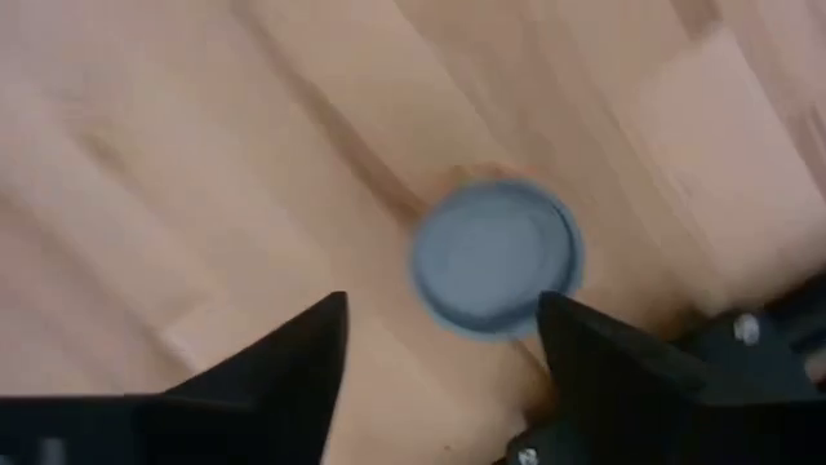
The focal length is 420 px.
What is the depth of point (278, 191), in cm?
18.8
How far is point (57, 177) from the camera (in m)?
0.19
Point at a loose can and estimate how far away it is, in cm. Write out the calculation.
Position in the image: (497, 258)
Edge pixels: (434, 317), (555, 199)
Size in the image = √((555 − 434)² + (317 − 199)²) = 169 px
Actual size ≈ 6.4 cm
Depth = focal length × actual size / size in the image = 420 × 6.4 / 169 = 15.9 cm
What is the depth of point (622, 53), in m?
0.17
